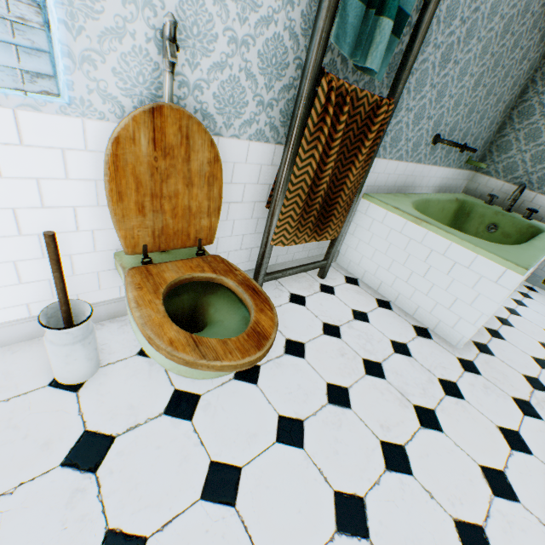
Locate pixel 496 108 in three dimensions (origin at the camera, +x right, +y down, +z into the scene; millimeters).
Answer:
(2982, -2187, 3635)

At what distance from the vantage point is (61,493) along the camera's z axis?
1.03 metres

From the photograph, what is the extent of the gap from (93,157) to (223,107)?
2.31 ft

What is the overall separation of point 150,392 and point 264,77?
1.82 metres

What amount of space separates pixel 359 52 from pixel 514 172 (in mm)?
4100

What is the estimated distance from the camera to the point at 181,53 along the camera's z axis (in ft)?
4.04

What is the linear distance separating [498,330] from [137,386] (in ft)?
10.9

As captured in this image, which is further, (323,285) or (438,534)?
(323,285)

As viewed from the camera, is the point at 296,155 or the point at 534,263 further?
the point at 534,263

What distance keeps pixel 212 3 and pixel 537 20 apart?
4.04 m

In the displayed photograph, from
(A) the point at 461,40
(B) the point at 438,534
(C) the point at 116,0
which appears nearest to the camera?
(C) the point at 116,0

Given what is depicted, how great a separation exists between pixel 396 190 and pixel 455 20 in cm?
146

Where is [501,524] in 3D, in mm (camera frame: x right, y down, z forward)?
(1095, 1205, 1305)

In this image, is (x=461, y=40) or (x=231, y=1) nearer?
(x=231, y=1)

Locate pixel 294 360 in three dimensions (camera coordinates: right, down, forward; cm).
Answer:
(15, 59, 184)

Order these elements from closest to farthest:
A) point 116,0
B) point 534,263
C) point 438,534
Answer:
point 116,0 → point 438,534 → point 534,263

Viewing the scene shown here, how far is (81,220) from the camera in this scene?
1.36 m

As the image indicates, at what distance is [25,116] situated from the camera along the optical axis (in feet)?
3.42

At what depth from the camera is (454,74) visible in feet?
8.59

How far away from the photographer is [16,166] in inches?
43.5

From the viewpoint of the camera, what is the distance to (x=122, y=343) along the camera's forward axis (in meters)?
1.63

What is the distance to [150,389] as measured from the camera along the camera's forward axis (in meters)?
1.44

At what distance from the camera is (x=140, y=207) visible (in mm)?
1315
